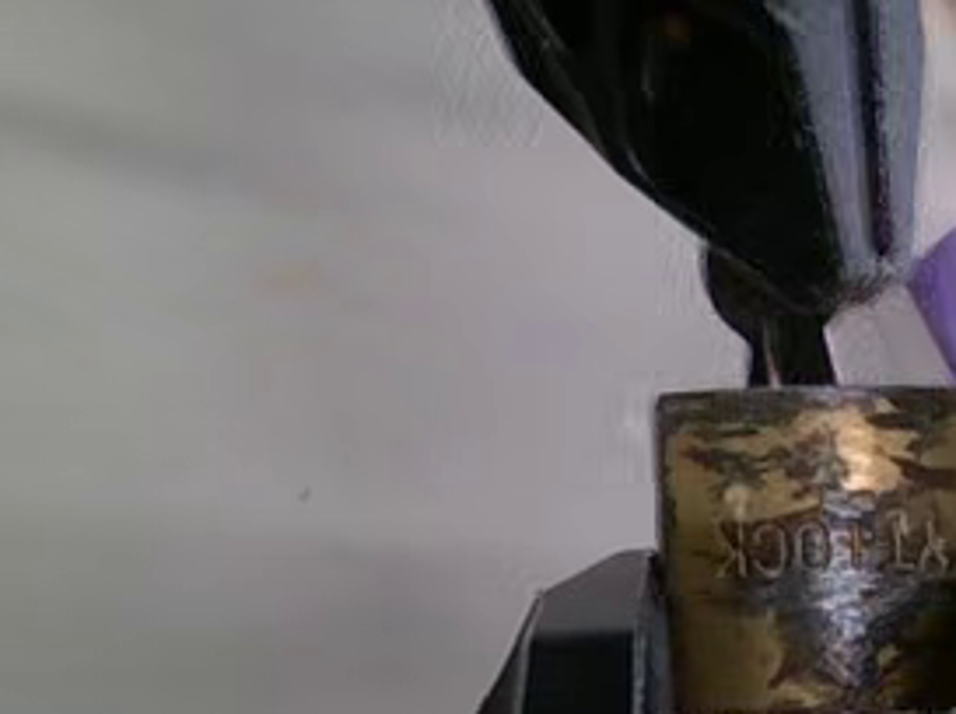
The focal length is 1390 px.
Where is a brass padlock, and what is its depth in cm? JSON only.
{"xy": [821, 505], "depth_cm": 9.8}
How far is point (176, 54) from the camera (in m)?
0.24
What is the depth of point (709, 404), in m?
0.10
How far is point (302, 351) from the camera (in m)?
0.22
